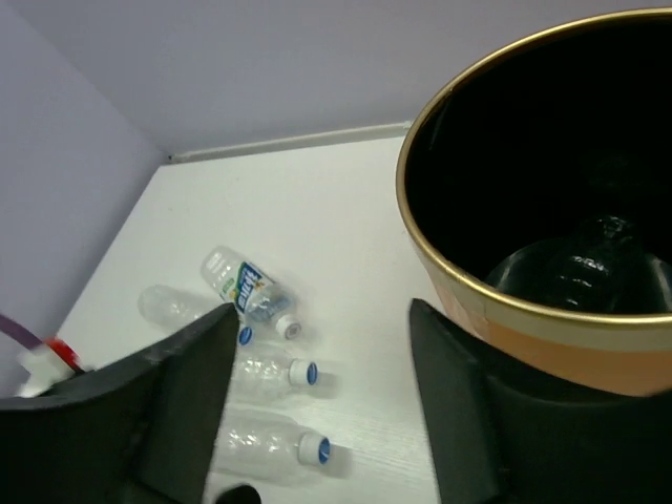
In the real world, how wide is the white cap at pixel [313, 445]?
a) 1.0 centimeters b) 1.8 centimeters c) 3.3 centimeters d) 0.6 centimeters

c)

Give the depth of the labelled bottle at pixel [265, 305] relative to the camera.
a) 52.8 centimeters b) 252.4 centimeters c) 115.4 centimeters

a)

